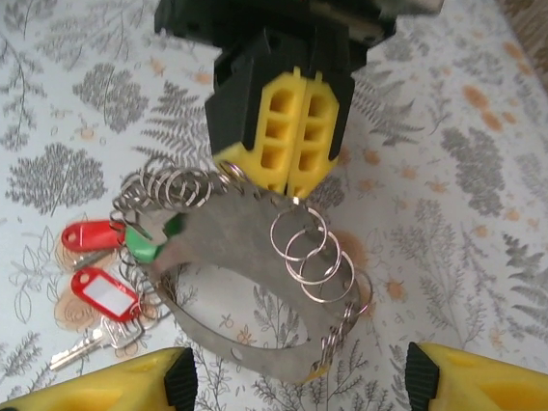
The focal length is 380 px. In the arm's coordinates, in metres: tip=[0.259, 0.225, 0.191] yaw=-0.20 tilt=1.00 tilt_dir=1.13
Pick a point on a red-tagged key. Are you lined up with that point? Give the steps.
Red-tagged key: at (95, 287)
Spot straight below the gripper: (203, 408)
Offset right in the image ≈ -0.076 m
Offset up in the image ≈ 0.069 m
Image right, in the arm's axes = (cos(yaw), sin(yaw)) = (cos(-0.20), sin(-0.20)) = (0.980, -0.199)
Image up, in the arm's axes = (-sin(yaw), cos(yaw)) = (0.199, 0.980)
Move = offset right × image right + offset up × image up = -0.076 × (0.980, -0.199) + 0.069 × (0.199, 0.980) = (-0.061, 0.083) m
Target = tip + move = (0.259, 0.225) + (-0.061, 0.083) = (0.198, 0.308) m
Length of the move = √((-0.061)² + 0.083²) = 0.103 m
Lined up (within 0.02 m)? 0.103 ≥ 0.02, so no
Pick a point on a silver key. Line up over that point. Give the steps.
Silver key: at (113, 334)
Spot straight below the gripper: (203, 408)
Offset right in the image ≈ -0.060 m
Offset up in the image ≈ 0.041 m
Image right, in the arm's axes = (cos(yaw), sin(yaw)) = (cos(-0.20), sin(-0.20)) = (0.980, -0.199)
Image up, in the arm's axes = (-sin(yaw), cos(yaw)) = (0.199, 0.980)
Move = offset right × image right + offset up × image up = -0.060 × (0.980, -0.199) + 0.041 × (0.199, 0.980) = (-0.051, 0.052) m
Target = tip + move = (0.259, 0.225) + (-0.051, 0.052) = (0.208, 0.277) m
Length of the move = √((-0.051)² + 0.052²) = 0.073 m
Lined up already (within 0.02 m)? 0.073 ≥ 0.02, so no
